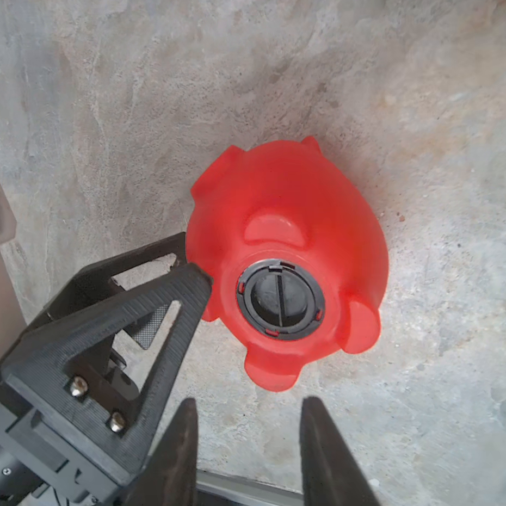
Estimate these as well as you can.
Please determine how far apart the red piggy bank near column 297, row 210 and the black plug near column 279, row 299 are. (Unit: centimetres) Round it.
It's about 4 cm.
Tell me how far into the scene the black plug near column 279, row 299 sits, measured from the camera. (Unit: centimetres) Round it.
About 18 cm.
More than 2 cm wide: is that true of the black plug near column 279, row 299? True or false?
True
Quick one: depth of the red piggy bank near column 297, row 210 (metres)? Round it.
Roughly 0.16 m.
